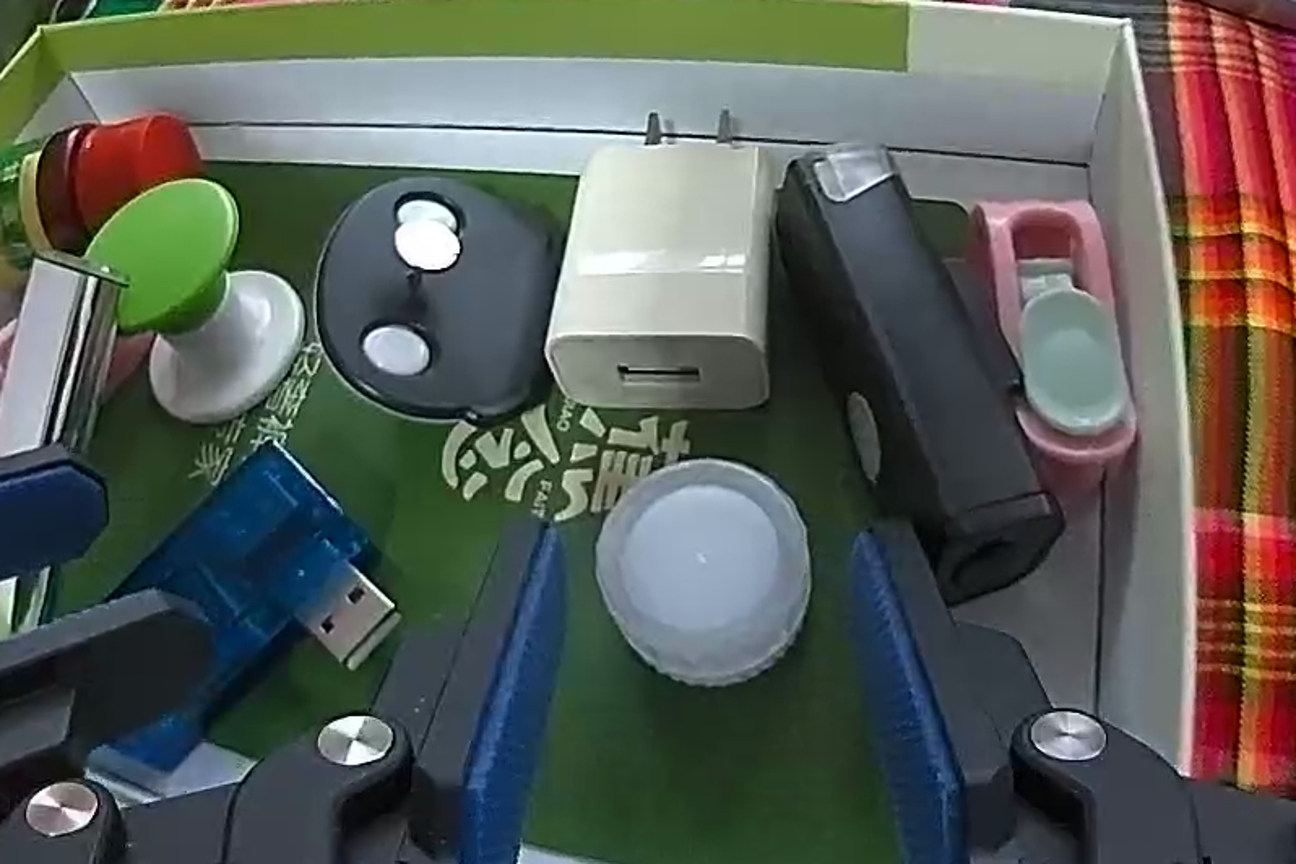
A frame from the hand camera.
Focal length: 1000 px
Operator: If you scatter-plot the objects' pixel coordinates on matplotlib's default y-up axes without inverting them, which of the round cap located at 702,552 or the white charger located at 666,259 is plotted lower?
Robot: The white charger
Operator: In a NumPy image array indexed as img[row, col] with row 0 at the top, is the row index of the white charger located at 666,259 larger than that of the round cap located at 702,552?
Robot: No
